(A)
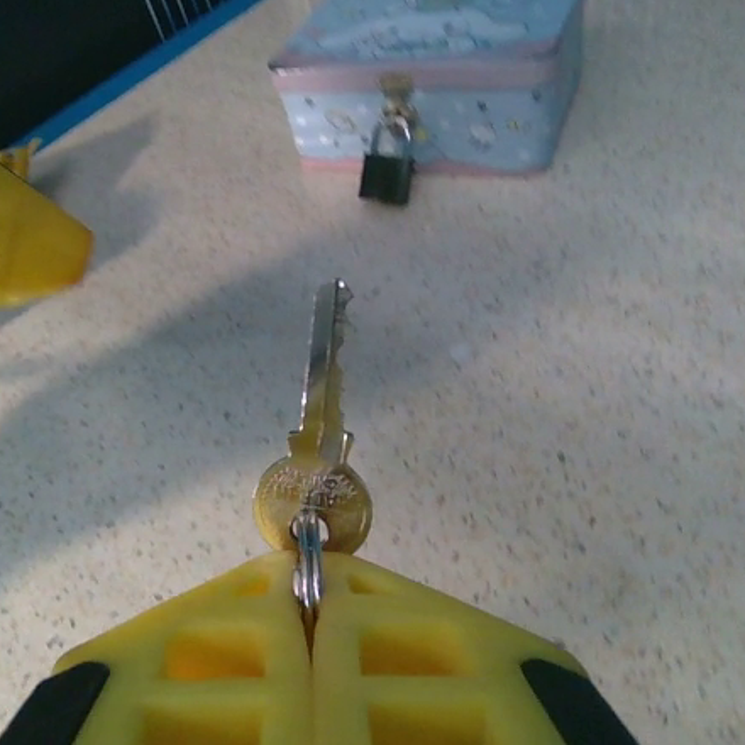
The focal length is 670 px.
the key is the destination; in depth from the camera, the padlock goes closer
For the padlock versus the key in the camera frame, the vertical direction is up.
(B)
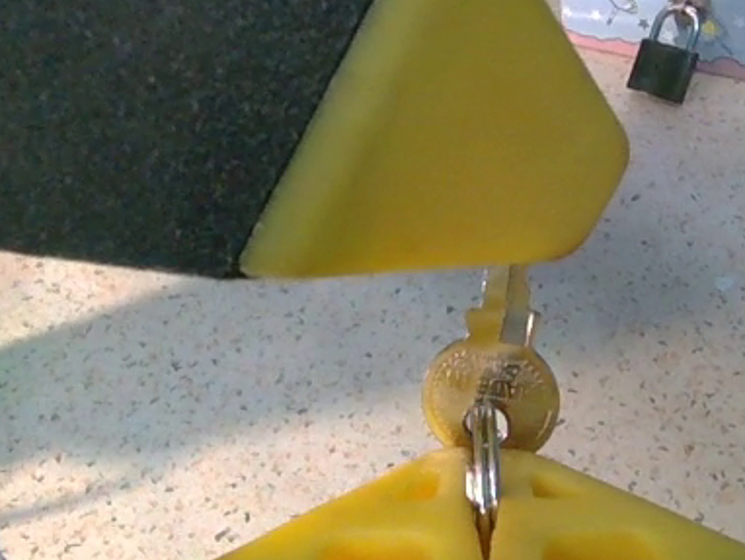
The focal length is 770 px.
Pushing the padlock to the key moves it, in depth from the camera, closer
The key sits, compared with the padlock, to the left in the photo.
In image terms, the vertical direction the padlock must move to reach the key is down.
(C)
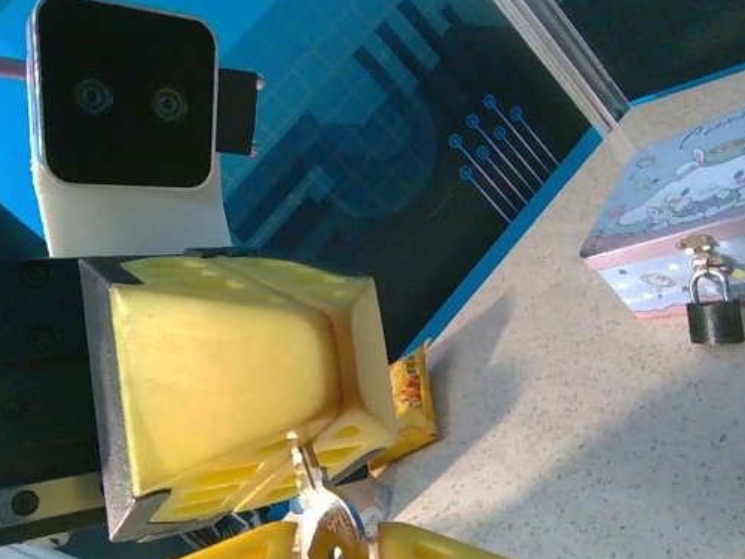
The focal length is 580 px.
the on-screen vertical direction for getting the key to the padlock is up
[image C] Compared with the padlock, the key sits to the left in the photo.
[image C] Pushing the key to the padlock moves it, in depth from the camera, farther
